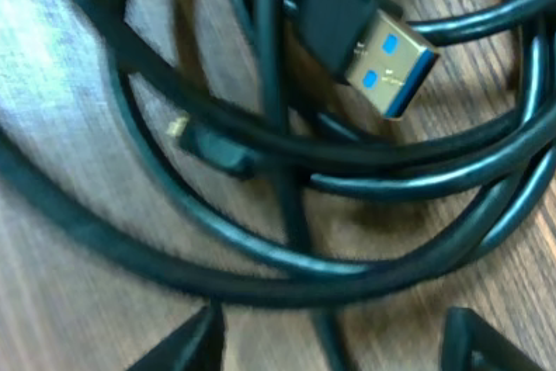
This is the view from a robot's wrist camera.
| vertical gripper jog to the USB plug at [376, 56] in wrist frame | 0.06 meters up. |
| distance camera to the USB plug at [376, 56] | 0.08 meters. |
